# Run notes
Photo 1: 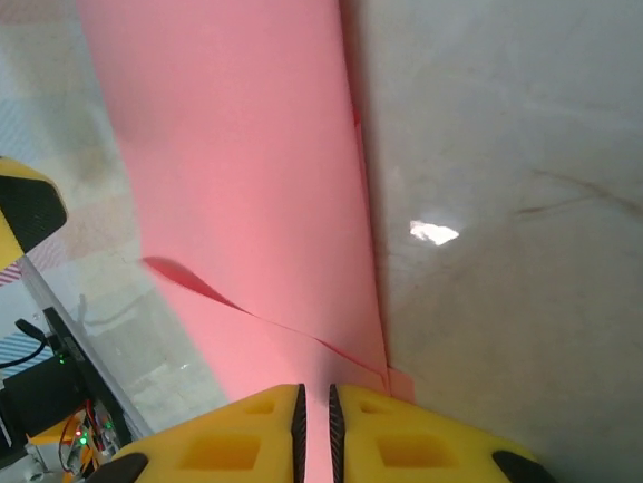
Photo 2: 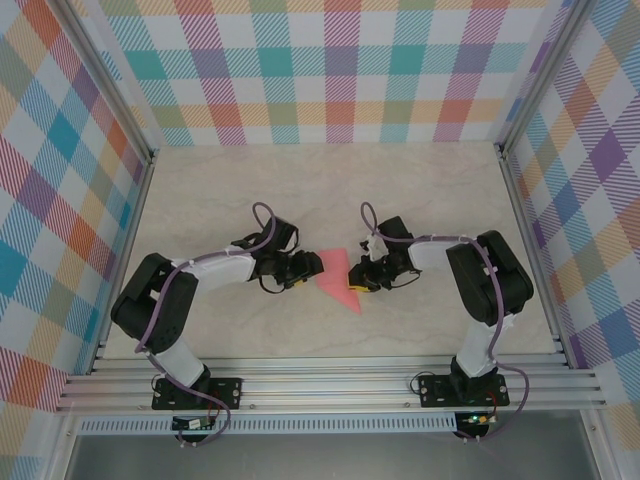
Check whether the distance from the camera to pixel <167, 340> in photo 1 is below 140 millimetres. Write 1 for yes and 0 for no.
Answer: 0
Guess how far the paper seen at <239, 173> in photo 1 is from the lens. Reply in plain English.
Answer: It's about 92 millimetres away.
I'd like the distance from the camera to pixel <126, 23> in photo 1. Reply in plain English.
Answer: It's 105 millimetres away.
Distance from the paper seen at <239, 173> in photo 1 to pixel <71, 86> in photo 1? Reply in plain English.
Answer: They're about 107 millimetres apart.
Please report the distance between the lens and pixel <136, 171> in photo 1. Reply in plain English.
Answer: It's roughly 137 millimetres from the lens.
